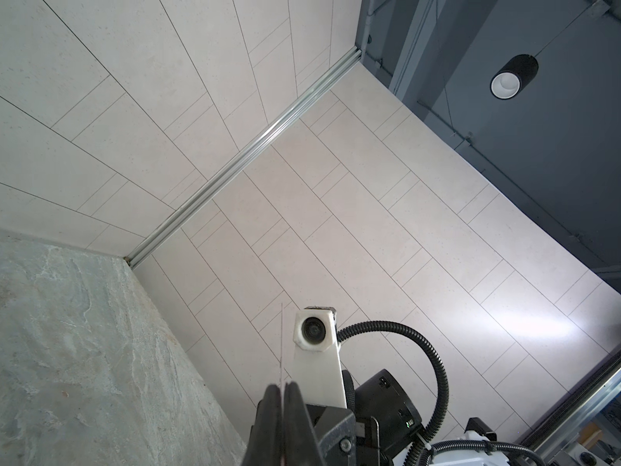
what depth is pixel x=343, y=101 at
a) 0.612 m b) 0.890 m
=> b)
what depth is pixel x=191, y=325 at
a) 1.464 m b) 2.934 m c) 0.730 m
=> c)
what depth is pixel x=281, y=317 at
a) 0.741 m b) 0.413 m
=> a)
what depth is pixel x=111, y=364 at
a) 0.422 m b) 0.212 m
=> a)
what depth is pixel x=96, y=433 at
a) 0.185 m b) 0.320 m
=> b)
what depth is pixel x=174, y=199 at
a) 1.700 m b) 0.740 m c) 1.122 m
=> b)
